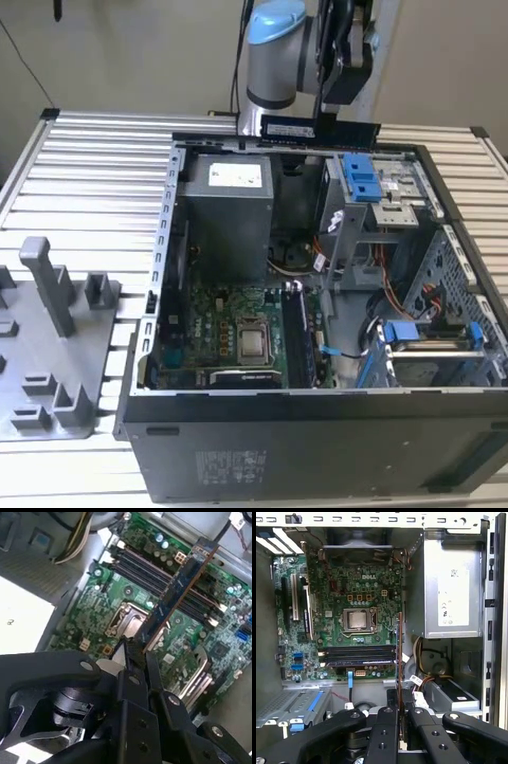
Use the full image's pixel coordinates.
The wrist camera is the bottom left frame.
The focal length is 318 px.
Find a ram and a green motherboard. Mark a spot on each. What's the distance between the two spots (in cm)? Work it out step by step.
Ram: pixel (179, 585), depth: about 16.1 cm
Green motherboard: pixel (127, 602), depth: about 40.5 cm
Gap in the image plane: about 5.2 cm
Depth gap = 40.5 - 16.1 = 24.4 cm
Total distance = sqrt(gap in the image plane^2 + depth gap^2) = sqrt(5.2^2 + 24.4^2) = 24.9 cm
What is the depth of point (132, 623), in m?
0.41
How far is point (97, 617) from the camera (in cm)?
41.6
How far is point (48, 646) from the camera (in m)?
0.44
